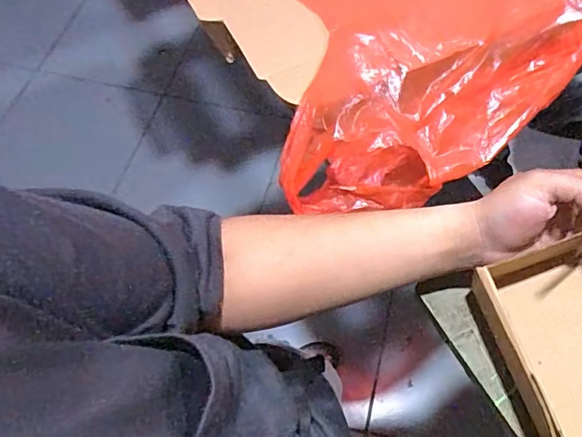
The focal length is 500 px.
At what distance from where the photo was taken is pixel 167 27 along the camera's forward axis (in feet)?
5.77

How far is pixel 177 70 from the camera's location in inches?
67.37

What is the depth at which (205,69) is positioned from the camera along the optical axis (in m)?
1.71

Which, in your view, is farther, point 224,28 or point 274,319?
point 224,28

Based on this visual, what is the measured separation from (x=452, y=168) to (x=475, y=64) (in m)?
0.09

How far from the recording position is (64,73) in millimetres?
1847

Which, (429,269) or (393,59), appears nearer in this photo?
(429,269)

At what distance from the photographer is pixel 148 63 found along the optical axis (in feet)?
5.58

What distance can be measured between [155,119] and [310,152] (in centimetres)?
143.6

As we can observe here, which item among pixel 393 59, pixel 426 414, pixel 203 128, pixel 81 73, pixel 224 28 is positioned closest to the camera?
pixel 393 59

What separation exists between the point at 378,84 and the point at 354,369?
0.96 metres

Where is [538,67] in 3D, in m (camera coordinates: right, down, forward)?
(0.211, -0.129, 0.383)

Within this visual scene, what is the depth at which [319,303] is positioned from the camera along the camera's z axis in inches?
13.23

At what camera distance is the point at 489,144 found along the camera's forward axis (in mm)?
383

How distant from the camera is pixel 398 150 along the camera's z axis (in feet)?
1.29

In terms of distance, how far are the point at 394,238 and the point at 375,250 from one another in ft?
0.05

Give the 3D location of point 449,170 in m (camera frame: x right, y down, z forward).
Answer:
(0.126, -0.038, 0.373)

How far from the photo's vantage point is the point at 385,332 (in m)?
1.21

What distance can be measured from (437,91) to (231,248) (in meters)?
0.20

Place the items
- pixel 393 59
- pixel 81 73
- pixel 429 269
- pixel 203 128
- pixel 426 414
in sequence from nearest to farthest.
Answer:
pixel 429 269, pixel 393 59, pixel 426 414, pixel 203 128, pixel 81 73

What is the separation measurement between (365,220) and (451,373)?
0.96m

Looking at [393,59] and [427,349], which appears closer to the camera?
[393,59]

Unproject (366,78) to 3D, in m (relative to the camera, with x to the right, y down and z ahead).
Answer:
(0.061, -0.111, 0.381)
